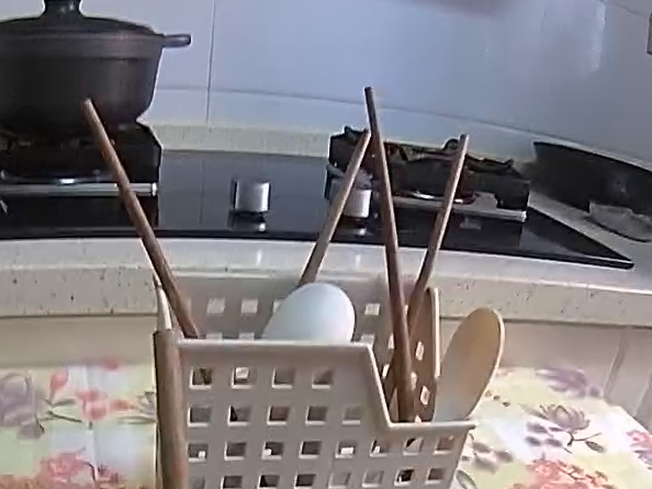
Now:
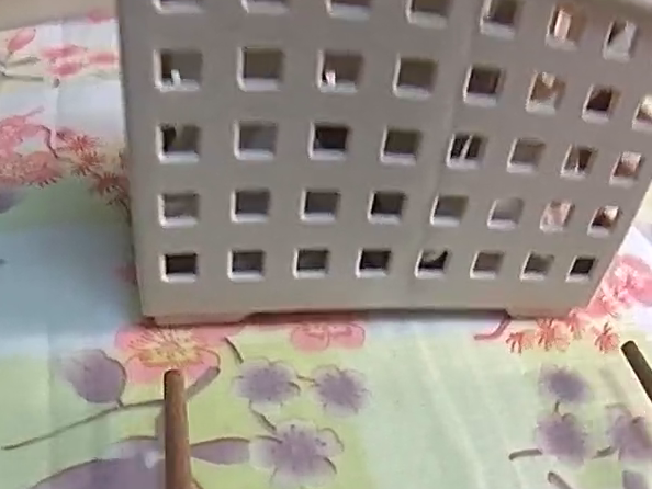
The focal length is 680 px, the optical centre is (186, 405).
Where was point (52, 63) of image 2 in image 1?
[84, 406]
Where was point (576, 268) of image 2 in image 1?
out of view
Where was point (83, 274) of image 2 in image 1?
out of view
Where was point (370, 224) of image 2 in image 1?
out of view
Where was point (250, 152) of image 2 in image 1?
out of view
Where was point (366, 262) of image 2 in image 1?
out of view
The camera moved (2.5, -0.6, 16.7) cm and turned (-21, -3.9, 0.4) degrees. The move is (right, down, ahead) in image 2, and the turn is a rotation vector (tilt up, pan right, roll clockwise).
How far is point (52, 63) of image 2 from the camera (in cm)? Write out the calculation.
Same point in image 1: (84, 406)
Lens distortion: too large to triangulate
Depth by eye ≈ 31.2 cm
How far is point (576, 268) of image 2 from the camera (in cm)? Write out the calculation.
Same point in image 1: out of view, so can't triangulate
Depth by eye ≈ 17.7 cm
